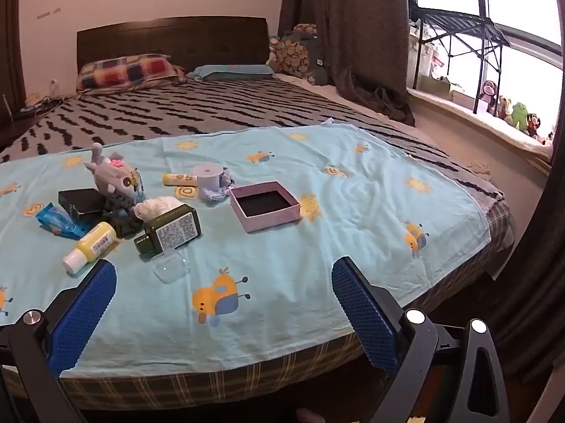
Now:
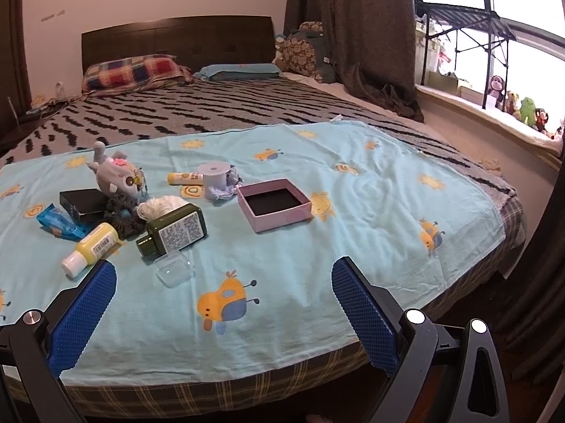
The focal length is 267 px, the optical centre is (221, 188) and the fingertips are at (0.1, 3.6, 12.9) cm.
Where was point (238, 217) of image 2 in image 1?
[230, 217]
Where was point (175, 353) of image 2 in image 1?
[170, 344]
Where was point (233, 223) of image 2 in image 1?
[225, 223]
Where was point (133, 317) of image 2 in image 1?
[131, 311]
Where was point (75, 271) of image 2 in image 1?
[75, 268]
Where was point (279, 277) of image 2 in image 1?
[268, 274]
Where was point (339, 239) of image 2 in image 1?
[326, 239]
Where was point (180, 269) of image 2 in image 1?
[175, 266]
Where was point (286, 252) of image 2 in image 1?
[275, 251]
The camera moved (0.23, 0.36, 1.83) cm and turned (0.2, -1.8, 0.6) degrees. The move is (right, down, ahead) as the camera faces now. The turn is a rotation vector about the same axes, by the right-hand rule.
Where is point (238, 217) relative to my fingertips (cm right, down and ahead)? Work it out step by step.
Match in image 1: (230, 217)
Lens distortion: small
Corrected for the turn = (230, 217) rotated by (-0.2, 1.8, -0.6) degrees = (239, 218)
Disparity in x = 239 − 238 = 1 px, too small to triangulate
Estimated depth ≈ 34.2 cm
Right of the camera = (x − centre x) × depth ÷ focal length = (238 − 221) × 34.2 ÷ 267 = 2.2 cm
Down from the camera = (y − centre y) × depth ÷ focal length = (217 − 188) × 34.2 ÷ 267 = 3.7 cm
Offset = (right, down, depth) − fingertips = (2.2, 3.7, 34.2) − (0.1, 3.6, 12.9) = (2.1, 0.1, 21.3) cm
Would closing now pinch that exact spot? no
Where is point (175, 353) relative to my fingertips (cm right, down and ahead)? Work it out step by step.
Match in image 1: (170, 344)
Lens distortion: too large to triangulate
Estimated depth ≈ 20.5 cm
Right of the camera ≈ -4.2 cm
Down from the camera ≈ 14.9 cm
Offset = (right, down, depth) − fingertips = (-4.2, 14.9, 20.5) − (0.1, 3.6, 12.9) = (-4.3, 11.3, 7.6) cm
Would closing now pinch that exact spot? no
